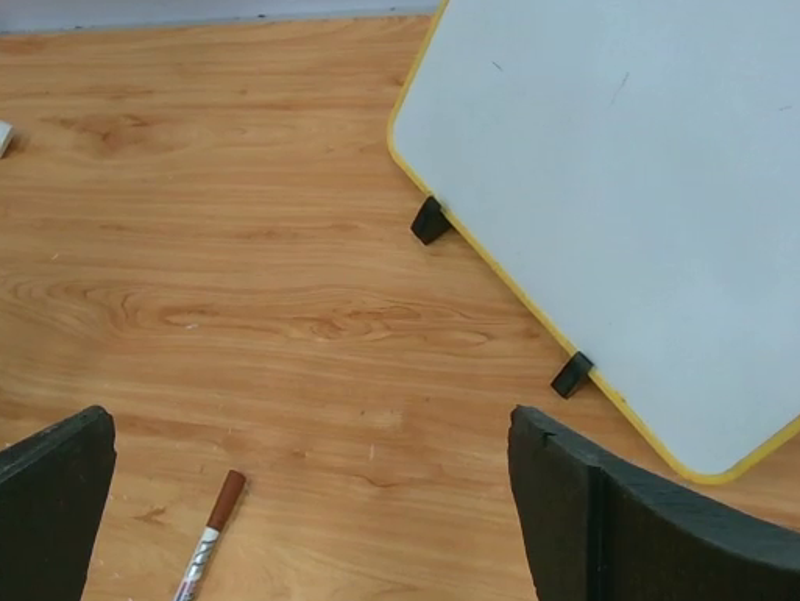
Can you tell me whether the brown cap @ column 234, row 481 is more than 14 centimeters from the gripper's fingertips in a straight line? yes
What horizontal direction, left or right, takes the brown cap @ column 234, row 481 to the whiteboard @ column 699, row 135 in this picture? right
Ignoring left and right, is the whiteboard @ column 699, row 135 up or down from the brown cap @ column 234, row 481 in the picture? up
